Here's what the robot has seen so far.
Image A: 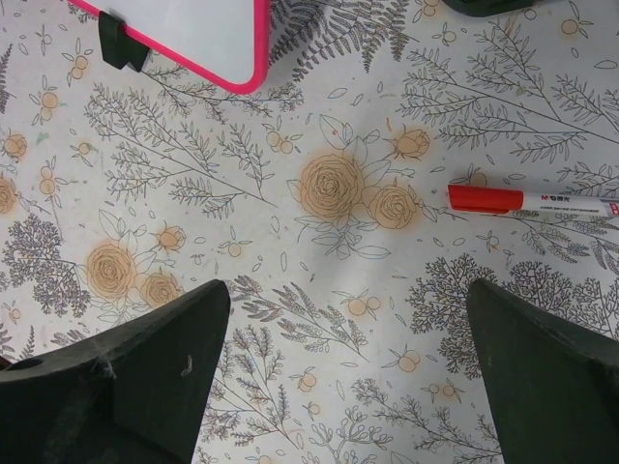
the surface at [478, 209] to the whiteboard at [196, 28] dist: 182 mm.
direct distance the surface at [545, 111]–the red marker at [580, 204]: 56 mm.
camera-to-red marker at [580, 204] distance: 214 mm.
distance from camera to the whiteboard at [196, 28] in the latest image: 226 mm.
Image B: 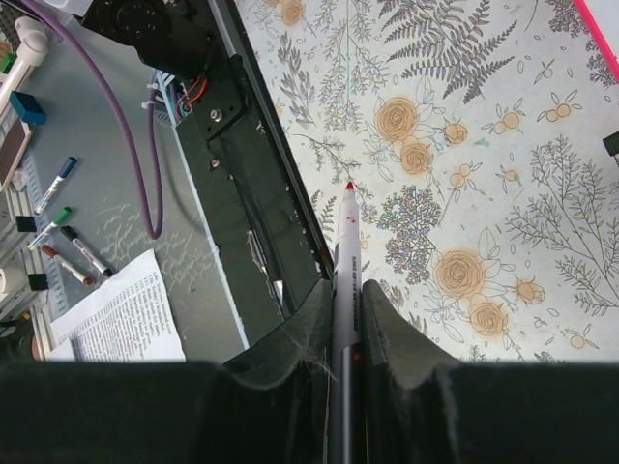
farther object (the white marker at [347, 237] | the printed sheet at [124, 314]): The printed sheet.
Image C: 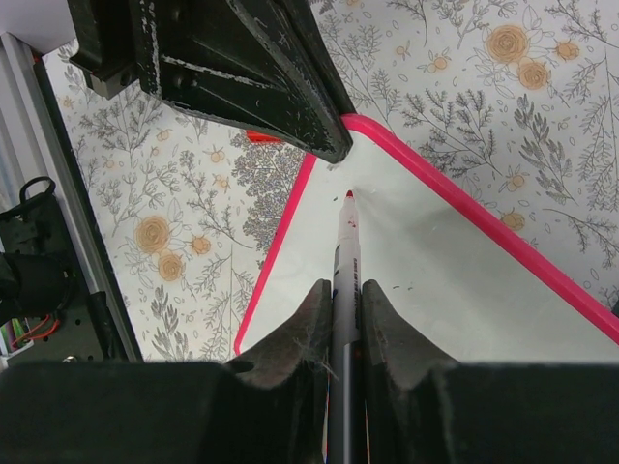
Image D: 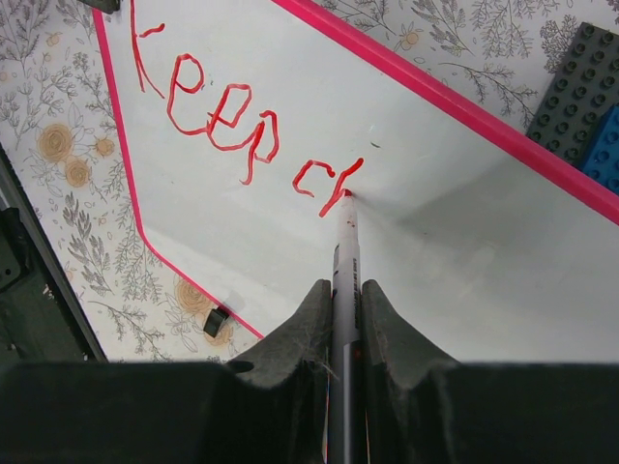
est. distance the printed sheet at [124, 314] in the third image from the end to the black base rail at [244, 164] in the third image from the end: 284 mm.
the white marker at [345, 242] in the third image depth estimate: 159 mm.
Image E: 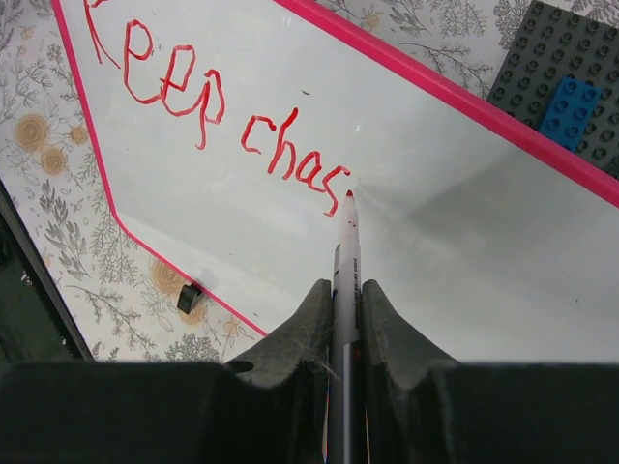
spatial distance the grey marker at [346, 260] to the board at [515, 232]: 70 mm.
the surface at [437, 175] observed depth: 165 mm.
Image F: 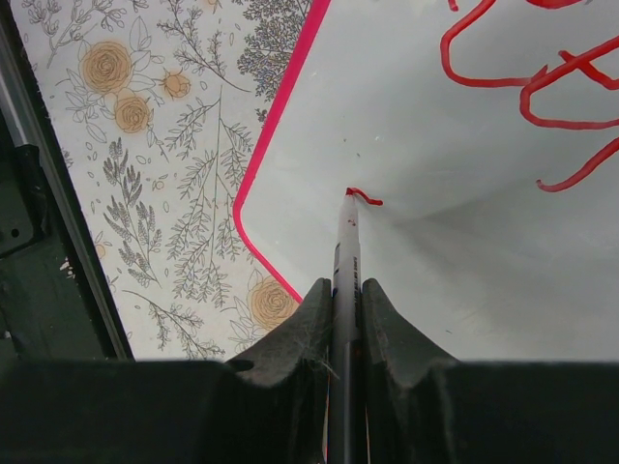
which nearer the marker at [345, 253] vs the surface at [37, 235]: The marker at [345, 253].
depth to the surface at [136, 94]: 319 mm.
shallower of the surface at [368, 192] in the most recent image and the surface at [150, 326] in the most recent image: The surface at [368, 192] in the most recent image.
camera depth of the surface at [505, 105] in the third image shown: 381 mm.
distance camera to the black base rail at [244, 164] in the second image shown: 474 mm.
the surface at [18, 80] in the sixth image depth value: 336 mm.
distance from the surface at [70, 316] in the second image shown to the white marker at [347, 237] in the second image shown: 657 mm.
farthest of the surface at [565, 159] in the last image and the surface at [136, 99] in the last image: The surface at [136, 99] in the last image.
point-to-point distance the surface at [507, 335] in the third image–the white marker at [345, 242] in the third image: 79 mm.
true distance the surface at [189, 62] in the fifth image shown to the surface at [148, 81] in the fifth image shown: 40 mm.
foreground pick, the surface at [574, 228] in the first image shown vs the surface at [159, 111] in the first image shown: The surface at [574, 228] in the first image shown.
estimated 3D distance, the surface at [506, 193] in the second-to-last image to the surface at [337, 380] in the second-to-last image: 100 mm.
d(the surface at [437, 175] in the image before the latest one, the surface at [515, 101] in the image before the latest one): 236 mm.
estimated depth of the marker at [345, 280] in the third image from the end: 140 mm.
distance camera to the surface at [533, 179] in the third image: 366 mm.
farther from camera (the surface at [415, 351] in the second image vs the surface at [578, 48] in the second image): The surface at [578, 48] in the second image.
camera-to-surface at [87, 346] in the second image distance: 647 mm.
